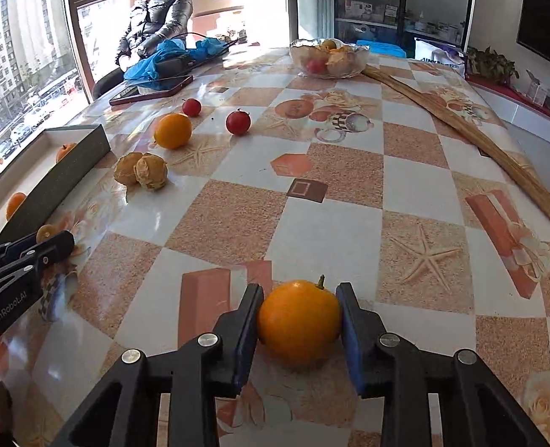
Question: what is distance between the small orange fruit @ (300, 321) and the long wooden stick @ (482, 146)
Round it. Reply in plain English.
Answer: Roughly 25 centimeters.

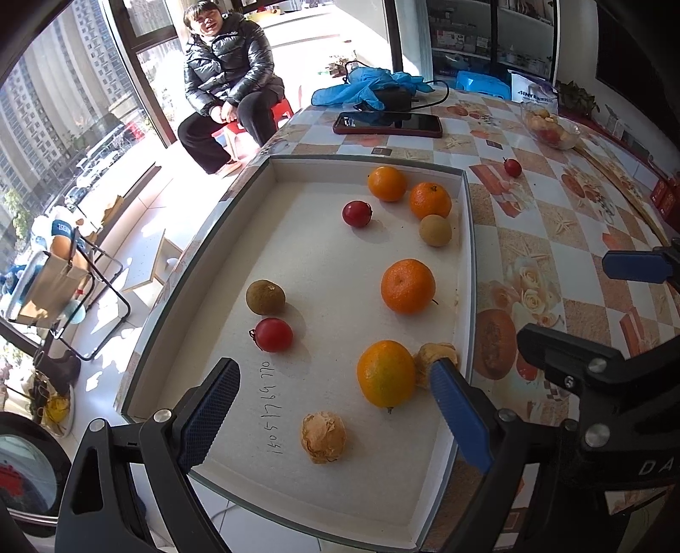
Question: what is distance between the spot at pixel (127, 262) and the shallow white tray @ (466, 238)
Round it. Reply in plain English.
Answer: Roughly 157 centimeters.

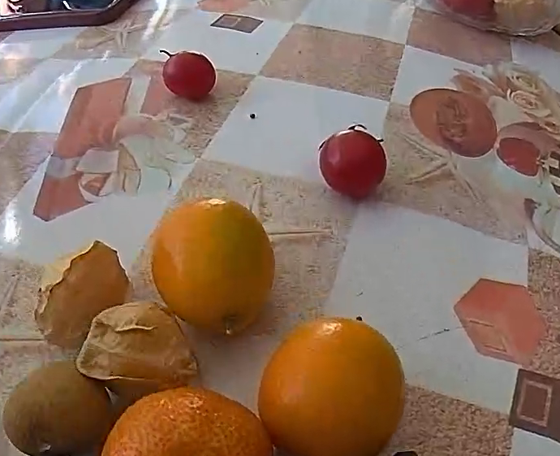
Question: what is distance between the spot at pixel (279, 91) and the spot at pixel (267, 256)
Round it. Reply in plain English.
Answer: Roughly 11 centimeters.

